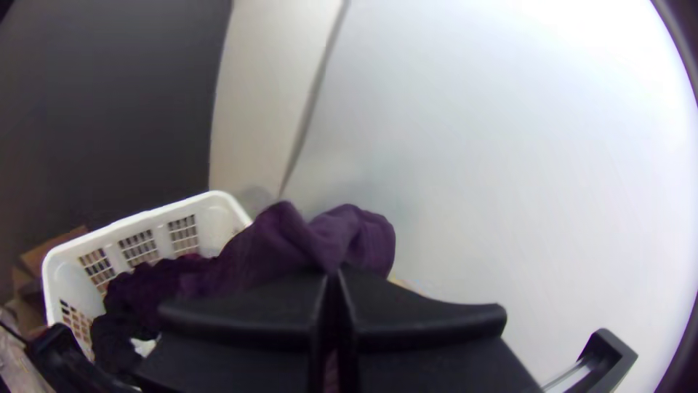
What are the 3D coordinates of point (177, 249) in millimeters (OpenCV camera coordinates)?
(-427, 134, 593)

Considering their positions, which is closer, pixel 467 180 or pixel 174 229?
pixel 467 180

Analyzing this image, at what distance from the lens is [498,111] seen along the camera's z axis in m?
0.350

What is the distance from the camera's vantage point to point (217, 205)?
0.621 metres

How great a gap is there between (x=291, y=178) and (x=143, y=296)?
1.781 ft

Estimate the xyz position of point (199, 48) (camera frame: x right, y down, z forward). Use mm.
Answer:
(-517, -600, 751)

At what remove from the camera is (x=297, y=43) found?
580 millimetres

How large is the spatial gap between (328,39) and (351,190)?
15.10 inches

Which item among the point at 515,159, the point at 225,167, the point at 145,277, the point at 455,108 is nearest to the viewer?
the point at 515,159

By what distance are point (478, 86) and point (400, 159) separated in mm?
224

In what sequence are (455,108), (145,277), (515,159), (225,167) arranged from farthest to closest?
(225,167)
(145,277)
(455,108)
(515,159)

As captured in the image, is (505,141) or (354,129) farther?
(354,129)

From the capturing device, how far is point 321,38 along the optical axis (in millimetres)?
530

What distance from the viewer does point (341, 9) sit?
0.467 m

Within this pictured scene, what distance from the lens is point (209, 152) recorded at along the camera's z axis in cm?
110.0

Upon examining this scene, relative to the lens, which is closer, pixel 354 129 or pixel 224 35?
pixel 354 129

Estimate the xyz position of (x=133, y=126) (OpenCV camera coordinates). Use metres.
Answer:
(-0.804, -0.302, 0.752)

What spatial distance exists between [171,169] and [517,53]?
1.294m

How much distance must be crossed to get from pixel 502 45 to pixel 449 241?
0.409 m

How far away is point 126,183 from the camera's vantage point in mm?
862

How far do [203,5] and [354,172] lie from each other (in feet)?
2.799

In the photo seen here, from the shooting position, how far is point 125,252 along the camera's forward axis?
0.463m

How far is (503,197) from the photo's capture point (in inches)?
15.37
